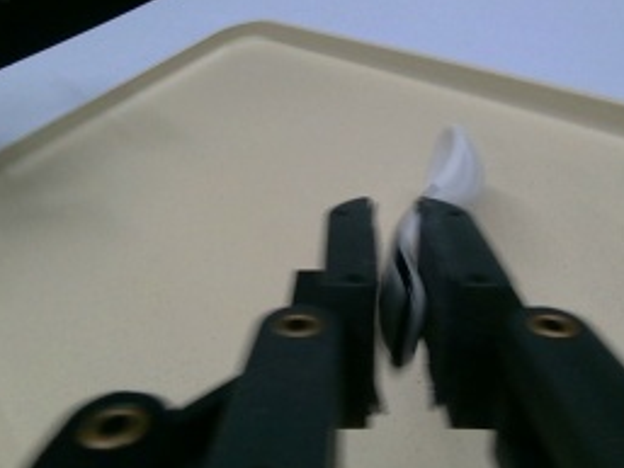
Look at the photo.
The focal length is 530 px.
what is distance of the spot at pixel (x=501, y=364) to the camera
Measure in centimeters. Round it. about 7 centimeters
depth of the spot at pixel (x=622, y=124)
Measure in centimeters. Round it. about 21 centimeters
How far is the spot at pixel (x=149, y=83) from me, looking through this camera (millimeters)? about 365 millimeters
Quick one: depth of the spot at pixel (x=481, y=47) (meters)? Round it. about 0.30 meters
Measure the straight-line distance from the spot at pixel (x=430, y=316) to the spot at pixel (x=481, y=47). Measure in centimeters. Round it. about 26 centimeters
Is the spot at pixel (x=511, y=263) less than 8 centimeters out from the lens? no
